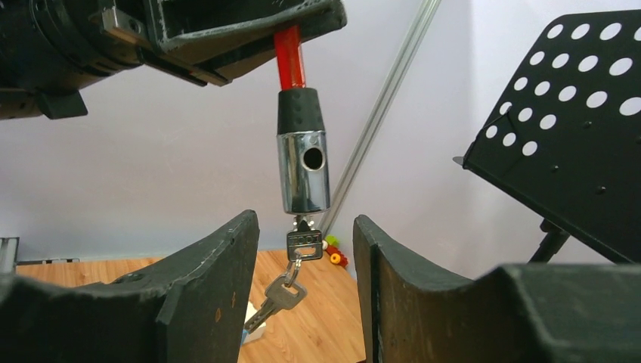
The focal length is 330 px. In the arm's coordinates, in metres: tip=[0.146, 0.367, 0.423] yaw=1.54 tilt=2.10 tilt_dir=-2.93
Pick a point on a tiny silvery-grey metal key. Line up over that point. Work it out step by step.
Tiny silvery-grey metal key: at (283, 299)
Where the gripper would land: (287, 257)
Offset right in the picture ≈ 0.006 m
Offset up in the picture ≈ 0.002 m
Picture right, in the arm's axes = (cos(yaw), sin(yaw)) = (cos(1.54), sin(1.54)) = (0.031, 1.000)
Picture up, in the arm's axes = (-sin(yaw), cos(yaw)) = (-1.000, 0.031)
Move = offset right × picture right + offset up × picture up = 0.006 × (0.031, 1.000) + 0.002 × (-1.000, 0.031) = (-0.002, 0.006) m
Target = tip + move = (0.146, 0.367) + (-0.002, 0.006) = (0.144, 0.373) m
Distance to move = √((-0.002)² + 0.006²) = 0.006 m
Lined up already (within 0.02 m)? 0.006 < 0.02, so yes
